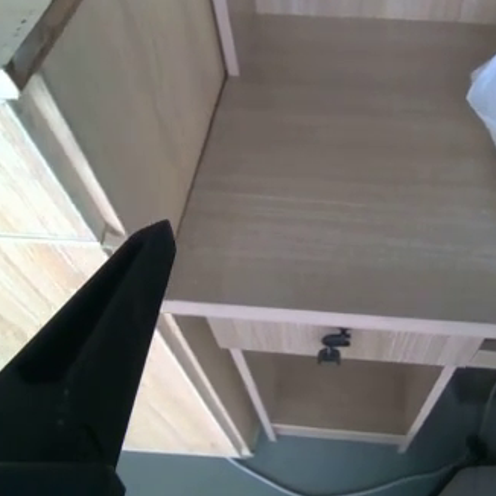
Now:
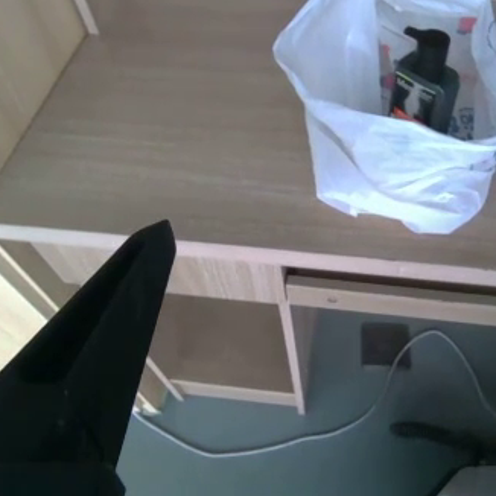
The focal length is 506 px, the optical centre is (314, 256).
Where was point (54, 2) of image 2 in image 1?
[209, 46]
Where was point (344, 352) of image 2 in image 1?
hidden
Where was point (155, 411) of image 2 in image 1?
[249, 454]
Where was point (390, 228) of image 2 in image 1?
out of view
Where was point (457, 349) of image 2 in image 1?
out of view
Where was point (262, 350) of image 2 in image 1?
[362, 389]
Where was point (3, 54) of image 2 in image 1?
[180, 110]
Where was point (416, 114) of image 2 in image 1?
out of view
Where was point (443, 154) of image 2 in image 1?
out of view
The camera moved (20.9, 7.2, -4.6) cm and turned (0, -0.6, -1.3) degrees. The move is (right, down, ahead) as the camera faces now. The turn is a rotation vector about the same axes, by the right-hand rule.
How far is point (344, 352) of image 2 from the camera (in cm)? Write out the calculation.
In image 1: hidden, so can't triangulate
Estimated depth ≈ 116.0 cm
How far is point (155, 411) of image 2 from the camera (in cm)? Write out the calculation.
In image 1: (249, 454)
Lens distortion: small
Without the rotation = (249, 454) rotated by (0, 0.6, 1.3) degrees = (250, 452)
Parallax in x = 250 − 155 = 95 px
Pixels from centre = 250 − 314 = -64 px
Depth = (focal length × move right − pixels from centre × move ahead) / parallax = (506 × 20.9 − (-64) × (-4.6)) / 95 = (10575.4 − 294.4) / 95 = 10281 / 95 = 108.2 cm
